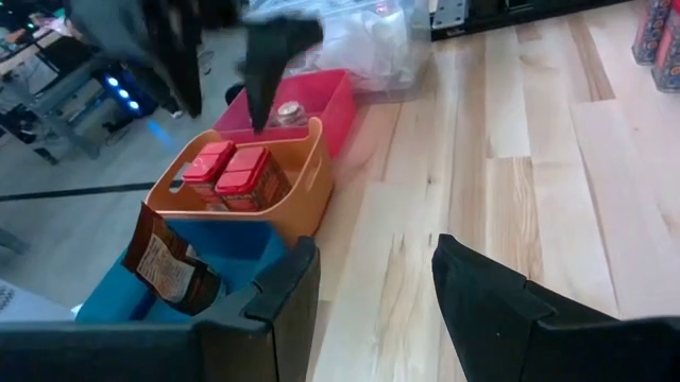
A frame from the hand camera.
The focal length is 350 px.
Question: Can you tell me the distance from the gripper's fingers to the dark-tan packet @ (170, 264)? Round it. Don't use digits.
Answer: Eleven inches

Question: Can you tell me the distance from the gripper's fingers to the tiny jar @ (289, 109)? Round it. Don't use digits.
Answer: Sixteen inches

